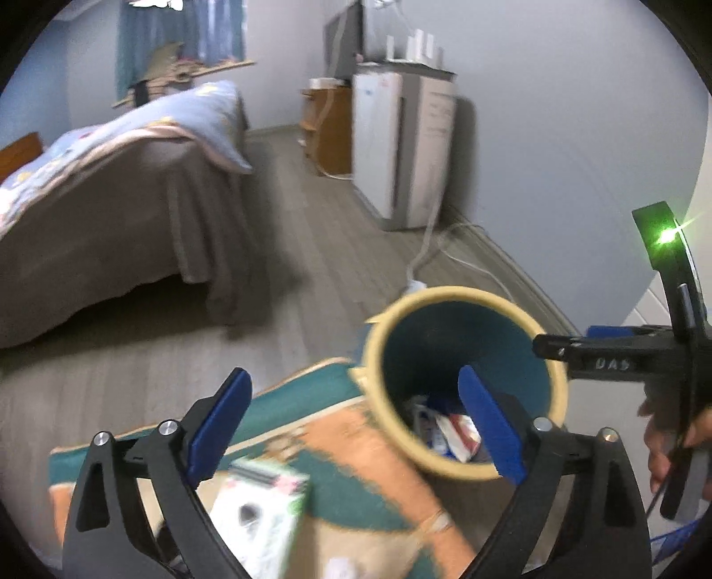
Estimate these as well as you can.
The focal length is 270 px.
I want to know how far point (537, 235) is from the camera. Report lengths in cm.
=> 63.8 centimetres
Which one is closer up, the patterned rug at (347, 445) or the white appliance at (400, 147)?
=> The patterned rug
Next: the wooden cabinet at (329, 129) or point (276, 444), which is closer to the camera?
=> Point (276, 444)
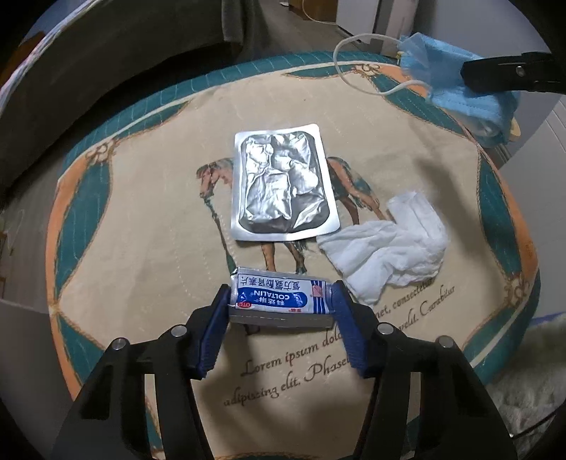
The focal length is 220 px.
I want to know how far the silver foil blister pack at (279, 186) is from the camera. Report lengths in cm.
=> 13.9 centimetres
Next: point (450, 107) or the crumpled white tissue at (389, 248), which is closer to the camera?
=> Point (450, 107)
